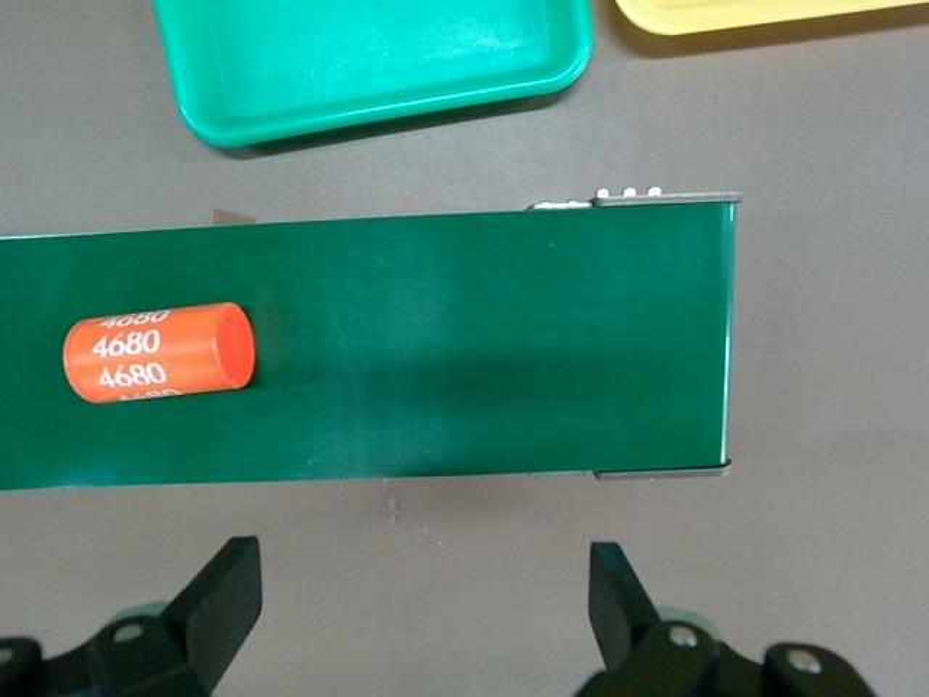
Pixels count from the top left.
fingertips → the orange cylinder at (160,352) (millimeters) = 195
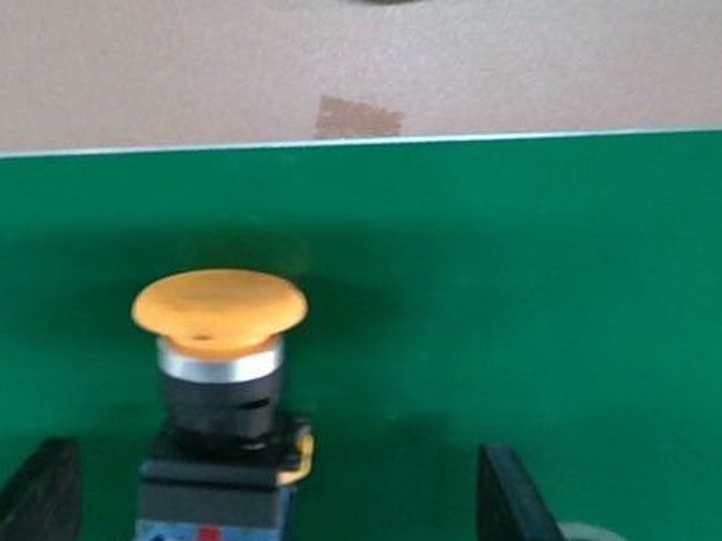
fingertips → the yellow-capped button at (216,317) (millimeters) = 42
